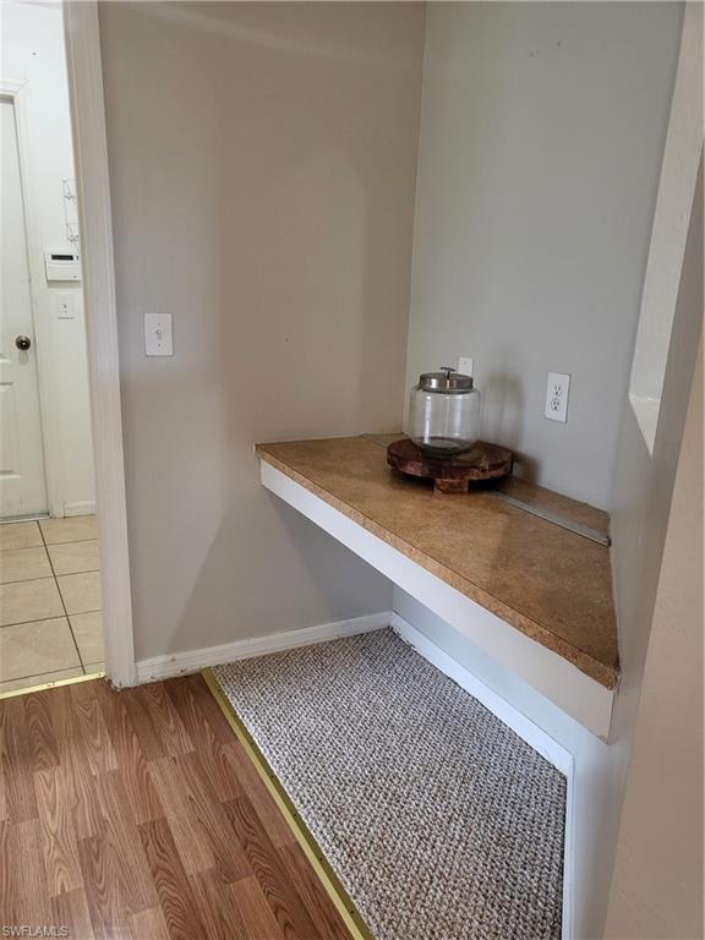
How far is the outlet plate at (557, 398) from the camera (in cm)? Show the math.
Edge pixels: (559, 373), (555, 421)
True span ≈ 12.6 cm
Span in the image = √((559 - 555)² + (421 - 373)²) = 48 px
Focal length ≈ 710 px
Depth = focal length × true span / span in the image = 710 × 12.6 / 48 = 186.4 cm
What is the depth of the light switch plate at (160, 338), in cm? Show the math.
Edge pixels: (158, 313), (159, 357)
True span ≈ 12.7 cm
Span in the image = √((159 - 158)² + (357 - 313)²) = 44 px
Depth = focal length × true span / span in the image = 710 × 12.7 / 44 = 204.9 cm
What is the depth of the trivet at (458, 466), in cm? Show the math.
Edge pixels: (387, 463), (513, 469)
True span ≈ 35.4 cm
Span in the image = √((513 - 387)² + (469 - 463)²) = 126 px
Depth = focal length × true span / span in the image = 710 × 35.4 / 126 = 199.5 cm
